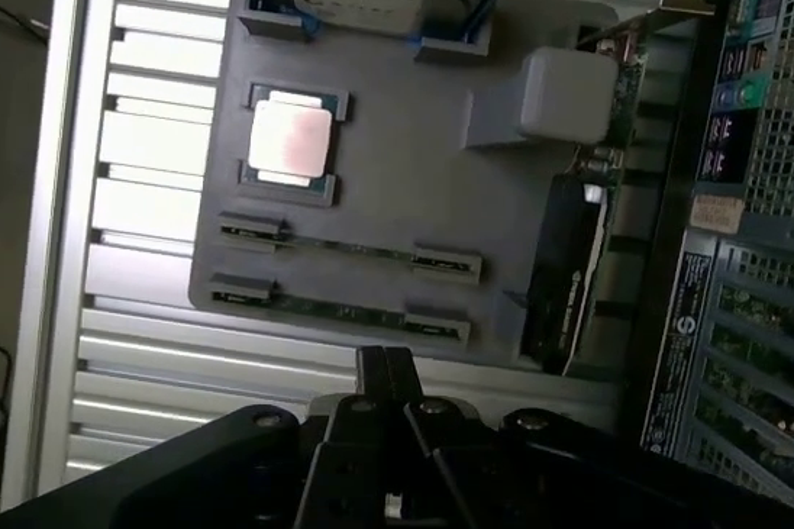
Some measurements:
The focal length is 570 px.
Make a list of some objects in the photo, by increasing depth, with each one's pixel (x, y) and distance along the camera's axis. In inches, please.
1. green RAM stick: [271, 232]; 12.0 in
2. computer processor: [290, 139]; 12.2 in
3. green RAM stick: [226, 289]; 12.3 in

